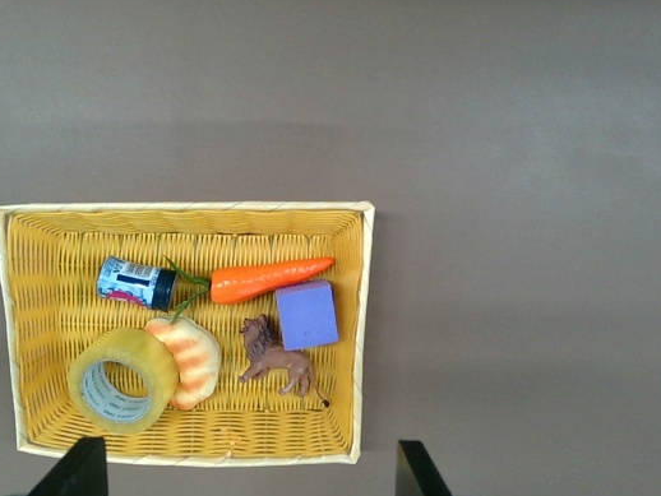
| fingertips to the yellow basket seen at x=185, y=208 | 37.4cm |
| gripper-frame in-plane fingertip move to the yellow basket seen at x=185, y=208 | 9.1cm to the left, 8.5cm up |
